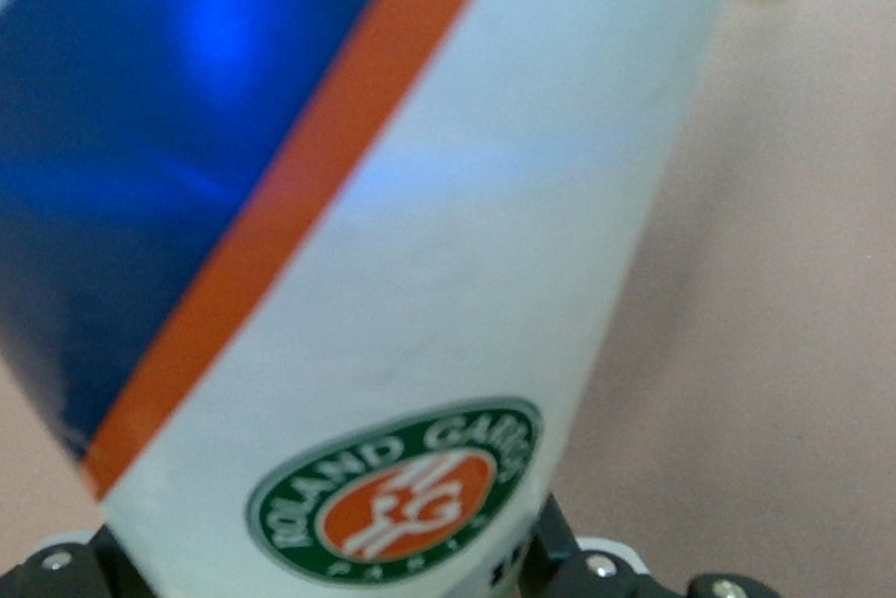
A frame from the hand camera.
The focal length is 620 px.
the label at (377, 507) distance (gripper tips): 112 millimeters
